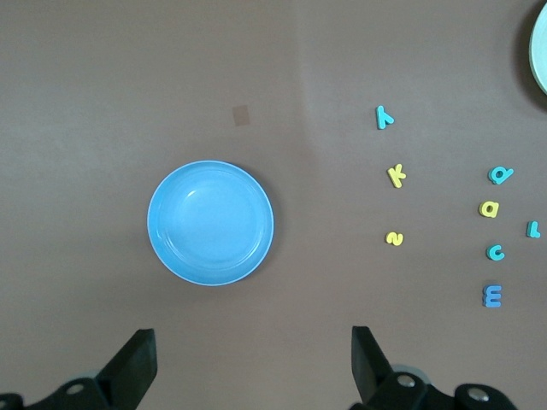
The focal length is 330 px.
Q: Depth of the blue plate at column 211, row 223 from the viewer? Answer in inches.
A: 21.0 inches
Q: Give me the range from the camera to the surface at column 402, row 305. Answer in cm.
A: 54.6 centimetres
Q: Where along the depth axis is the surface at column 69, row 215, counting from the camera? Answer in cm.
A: 54.4 centimetres
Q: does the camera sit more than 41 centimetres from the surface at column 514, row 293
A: Yes
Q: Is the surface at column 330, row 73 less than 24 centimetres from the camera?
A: No
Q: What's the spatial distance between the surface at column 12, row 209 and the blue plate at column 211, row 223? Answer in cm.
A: 33.6 centimetres
